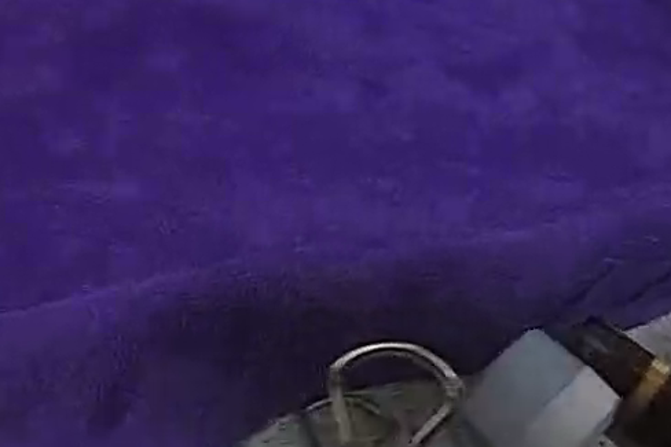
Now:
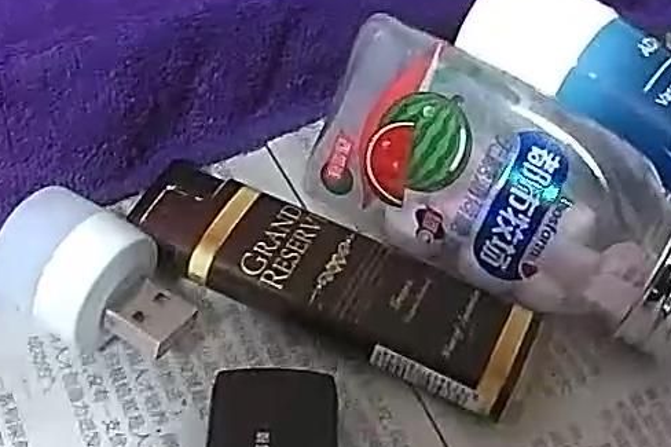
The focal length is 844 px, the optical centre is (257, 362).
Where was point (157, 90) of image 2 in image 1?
[587, 281]
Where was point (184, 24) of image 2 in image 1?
[628, 225]
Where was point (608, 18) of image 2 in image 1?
out of view
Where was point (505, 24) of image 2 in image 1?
out of view
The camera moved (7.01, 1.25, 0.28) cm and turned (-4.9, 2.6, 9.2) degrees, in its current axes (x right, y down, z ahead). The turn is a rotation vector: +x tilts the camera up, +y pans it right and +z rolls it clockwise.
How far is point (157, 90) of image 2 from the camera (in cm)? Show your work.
Same point in image 1: (587, 281)
Lens distortion: too large to triangulate
Depth by eye: about 14.9 cm
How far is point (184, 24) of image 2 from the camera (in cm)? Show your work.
Same point in image 1: (628, 225)
Lens distortion: too large to triangulate
Depth by eye: about 14.3 cm
